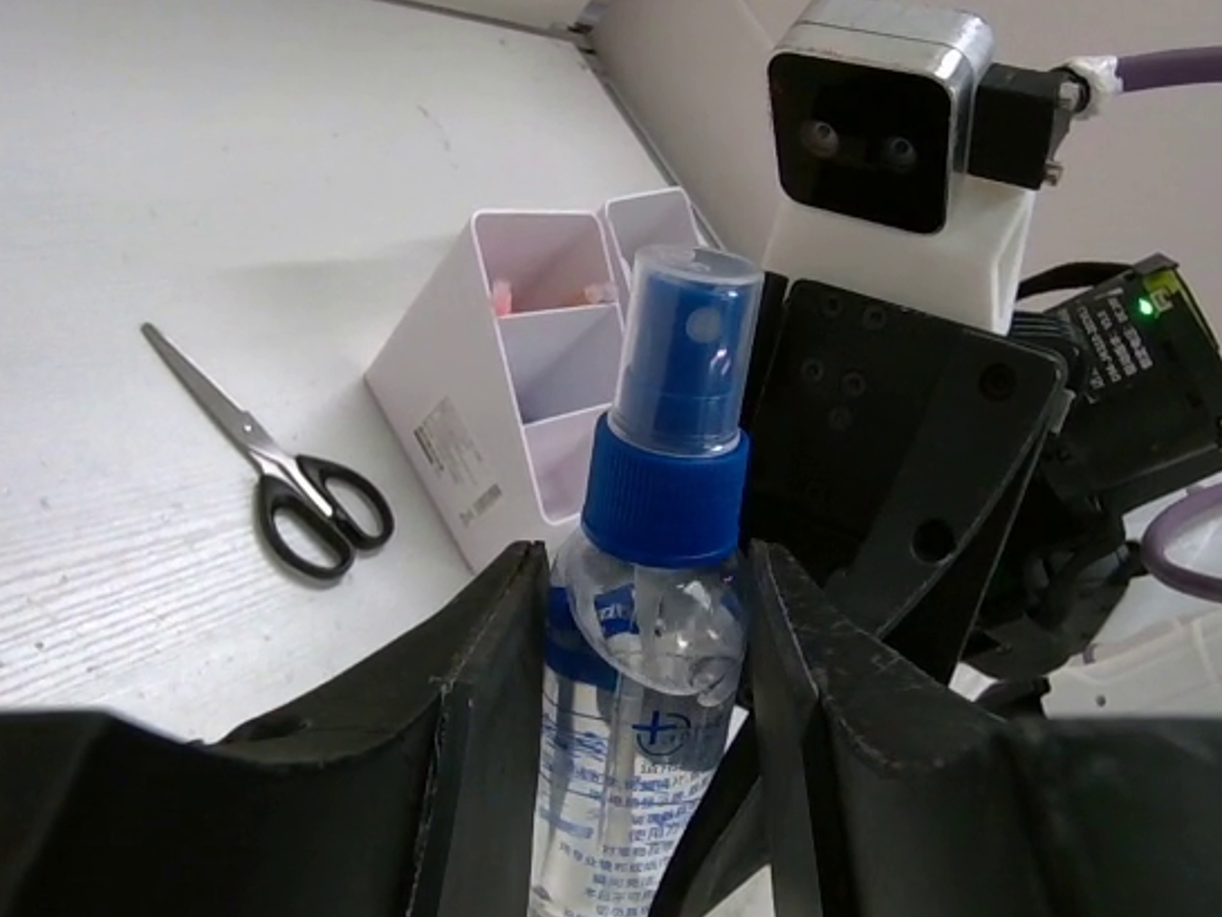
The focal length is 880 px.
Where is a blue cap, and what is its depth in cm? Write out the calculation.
Location: (671, 449)
Edge pixels: (654, 566), (699, 251)
Size in the image = sqrt((699 - 654)^2 + (566 - 251)^2) = 318 px
Actual size: about 4.5 cm
Distance = focal length * actual size / size in the image = 880 * 4.5 / 318 = 12.5 cm
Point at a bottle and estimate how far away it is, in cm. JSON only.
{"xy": [646, 619], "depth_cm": 12.7}
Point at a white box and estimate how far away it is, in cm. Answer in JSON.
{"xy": [492, 400], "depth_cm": 43.9}
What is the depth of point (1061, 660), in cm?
29.7
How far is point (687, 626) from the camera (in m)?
0.129
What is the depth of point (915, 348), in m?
0.186
